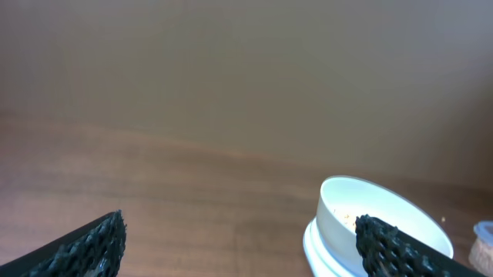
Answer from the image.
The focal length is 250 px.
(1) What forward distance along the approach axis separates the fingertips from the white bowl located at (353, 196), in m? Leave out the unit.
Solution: 0.254
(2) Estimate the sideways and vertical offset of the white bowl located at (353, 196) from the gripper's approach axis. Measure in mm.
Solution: right by 173 and down by 191
